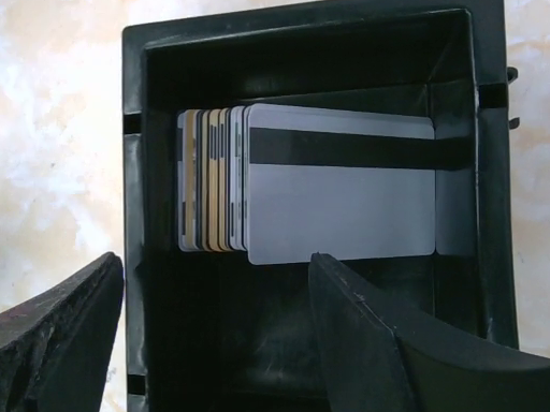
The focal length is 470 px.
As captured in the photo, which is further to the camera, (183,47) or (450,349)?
(183,47)

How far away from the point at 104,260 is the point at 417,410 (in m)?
0.092

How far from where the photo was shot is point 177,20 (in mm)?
151

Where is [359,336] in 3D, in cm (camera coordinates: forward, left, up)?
(10.1, -1.8, -2.8)

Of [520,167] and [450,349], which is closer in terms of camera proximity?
[450,349]

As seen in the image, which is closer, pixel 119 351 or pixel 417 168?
pixel 417 168

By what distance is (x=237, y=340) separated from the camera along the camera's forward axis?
0.228m

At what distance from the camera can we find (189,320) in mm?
190

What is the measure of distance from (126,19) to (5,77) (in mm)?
82

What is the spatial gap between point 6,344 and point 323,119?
13.1 cm

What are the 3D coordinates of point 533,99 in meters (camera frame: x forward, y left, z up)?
(0.207, -0.109, 0.046)

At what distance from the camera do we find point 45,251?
0.248m

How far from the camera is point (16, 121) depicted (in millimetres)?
251

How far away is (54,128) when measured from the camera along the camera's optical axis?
9.73 inches

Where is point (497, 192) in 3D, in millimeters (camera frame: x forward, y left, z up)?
(141, -64, 4)

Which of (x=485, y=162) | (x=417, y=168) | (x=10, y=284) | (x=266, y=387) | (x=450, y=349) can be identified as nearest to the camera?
(x=450, y=349)

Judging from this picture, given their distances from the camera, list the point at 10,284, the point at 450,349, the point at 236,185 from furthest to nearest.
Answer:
the point at 10,284 → the point at 236,185 → the point at 450,349

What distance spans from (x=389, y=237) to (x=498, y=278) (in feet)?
0.170

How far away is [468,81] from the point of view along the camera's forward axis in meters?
0.143

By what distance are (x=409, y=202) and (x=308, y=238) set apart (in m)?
0.048

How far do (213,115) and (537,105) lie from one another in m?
0.139

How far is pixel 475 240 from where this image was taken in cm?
14.5

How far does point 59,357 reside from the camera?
8.9 centimetres
